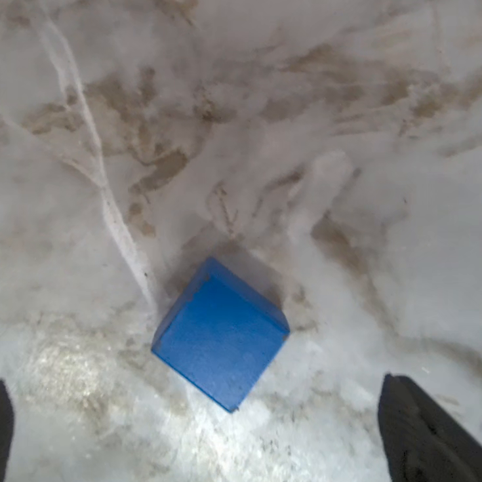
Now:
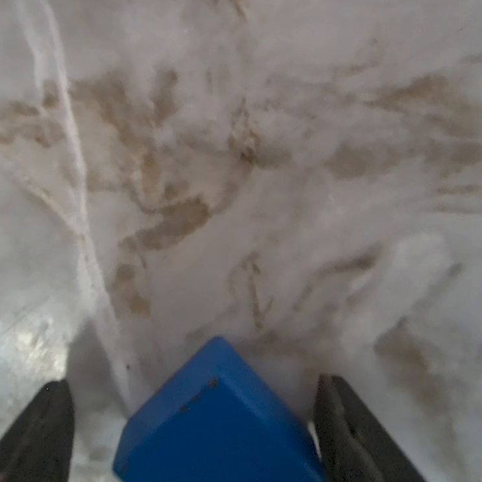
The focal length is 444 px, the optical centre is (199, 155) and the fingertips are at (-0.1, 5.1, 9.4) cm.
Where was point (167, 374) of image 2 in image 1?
[172, 275]
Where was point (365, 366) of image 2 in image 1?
[307, 248]
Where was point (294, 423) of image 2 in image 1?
[265, 295]
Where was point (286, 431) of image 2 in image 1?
[260, 302]
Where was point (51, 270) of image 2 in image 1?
[85, 215]
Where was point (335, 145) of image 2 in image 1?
[264, 101]
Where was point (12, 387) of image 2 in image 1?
[67, 301]
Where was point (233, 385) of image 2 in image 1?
[219, 275]
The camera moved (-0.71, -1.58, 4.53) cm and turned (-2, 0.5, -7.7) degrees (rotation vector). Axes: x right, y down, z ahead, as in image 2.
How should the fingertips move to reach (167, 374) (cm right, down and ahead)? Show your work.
In image 1: (172, 275)
Lens distortion: small
With the camera's turn undone = (172, 275) rotated by (2, -0.5, 7.7) degrees = (154, 254)
Shift in y = 254 - 374 = -120 px
Pixels from centre = 254 - 155 = 99 px
Depth = (focal length * move down - pixels from centre * move ahead) / shift = (444 * (-1.58) - 99 * 4.53) / (-120) = (-701.52 - 448.47) / (-120) = -1149.99 / (-120) = 9.6 cm
Right of the camera ≈ -0.7 cm
Down from the camera ≈ 4.4 cm
From the fingertips = (right, down, depth) - fingertips = (-0.7, 4.4, 9.6) - (-0.1, 5.1, 9.4) = (-0.6, -0.7, 0.2) cm
Between the fingers? yes
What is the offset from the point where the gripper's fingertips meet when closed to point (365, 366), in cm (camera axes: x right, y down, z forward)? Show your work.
In image 1: (307, 248)
Lens distortion: small
With the camera's turn undone = (307, 248) rotated by (2, -0.5, 7.7) degrees = (290, 245)
Shift in y = 245 - 366 = -121 px
Pixels from centre = 245 - 155 = 90 px
Depth = (focal length * move down - pixels from centre * move ahead) / shift = (444 * (-1.58) - 90 * 4.53) / (-121) = (-701.52 - 407.7) / (-121) = -1109.22 / (-121) = 9.2 cm
Right of the camera ≈ 3.4 cm
Down from the camera ≈ 4.1 cm
From the fingertips = (right, down, depth) - fingertips = (3.4, 4.1, 9.2) - (-0.1, 5.1, 9.4) = (3.5, -1.0, -0.2) cm
Between the fingers? maybe
